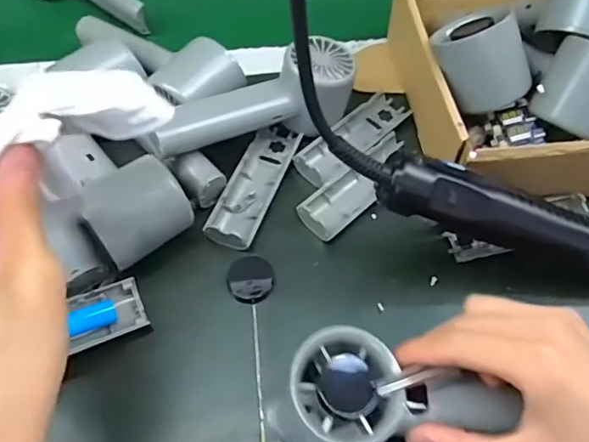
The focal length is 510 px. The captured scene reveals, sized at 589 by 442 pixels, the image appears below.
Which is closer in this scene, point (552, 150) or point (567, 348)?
point (567, 348)

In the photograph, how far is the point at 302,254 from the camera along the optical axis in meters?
0.36

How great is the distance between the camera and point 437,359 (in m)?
0.26

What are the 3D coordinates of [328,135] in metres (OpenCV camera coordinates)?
(0.018, -0.044, 0.259)

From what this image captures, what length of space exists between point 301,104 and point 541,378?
0.24 m

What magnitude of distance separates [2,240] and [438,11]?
1.230 feet

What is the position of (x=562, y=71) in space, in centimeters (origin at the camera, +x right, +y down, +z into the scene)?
(17.5, -9.7, 31.5)

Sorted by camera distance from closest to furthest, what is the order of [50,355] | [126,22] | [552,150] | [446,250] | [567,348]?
[50,355]
[567,348]
[552,150]
[446,250]
[126,22]

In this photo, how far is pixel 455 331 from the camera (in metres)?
0.26

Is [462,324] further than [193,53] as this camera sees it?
No

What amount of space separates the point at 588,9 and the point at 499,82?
0.07 m

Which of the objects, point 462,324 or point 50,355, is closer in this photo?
point 50,355

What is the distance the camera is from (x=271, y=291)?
34.6cm

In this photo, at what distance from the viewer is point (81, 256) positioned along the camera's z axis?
12.94 inches

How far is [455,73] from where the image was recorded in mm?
340

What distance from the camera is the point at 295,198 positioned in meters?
0.38

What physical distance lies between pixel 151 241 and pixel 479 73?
0.791 ft

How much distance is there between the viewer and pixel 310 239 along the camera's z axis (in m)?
0.36

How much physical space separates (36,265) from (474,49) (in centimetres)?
28.1

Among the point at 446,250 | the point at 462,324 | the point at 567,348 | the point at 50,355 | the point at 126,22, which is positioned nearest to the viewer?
the point at 50,355

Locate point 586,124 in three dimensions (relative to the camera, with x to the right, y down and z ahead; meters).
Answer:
(0.190, -0.062, 0.314)

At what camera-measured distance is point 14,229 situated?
0.22m
